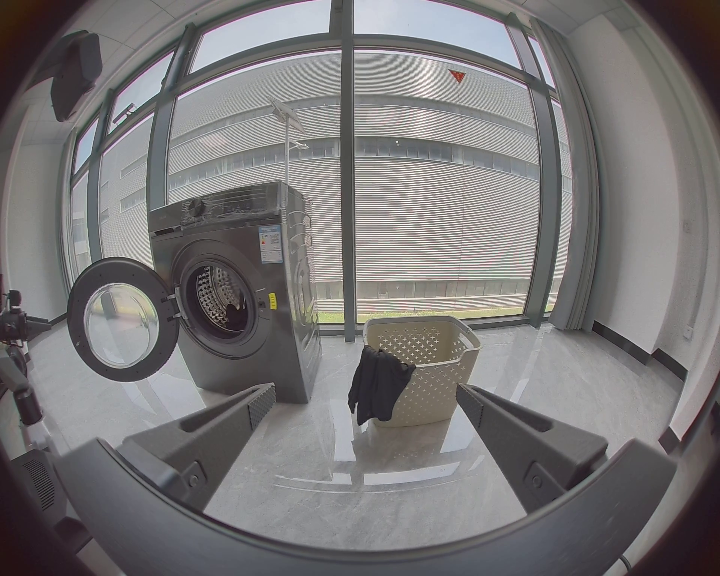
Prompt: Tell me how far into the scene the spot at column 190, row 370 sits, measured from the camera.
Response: 69 centimeters.

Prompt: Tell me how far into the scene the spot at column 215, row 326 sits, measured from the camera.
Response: 68 centimeters.

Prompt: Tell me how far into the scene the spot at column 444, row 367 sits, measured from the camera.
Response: 53 centimeters.

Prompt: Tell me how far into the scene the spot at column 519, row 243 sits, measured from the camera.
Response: 117 centimeters.

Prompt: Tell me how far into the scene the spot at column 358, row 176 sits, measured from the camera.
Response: 102 centimeters.

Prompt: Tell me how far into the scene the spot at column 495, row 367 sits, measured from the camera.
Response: 89 centimeters.

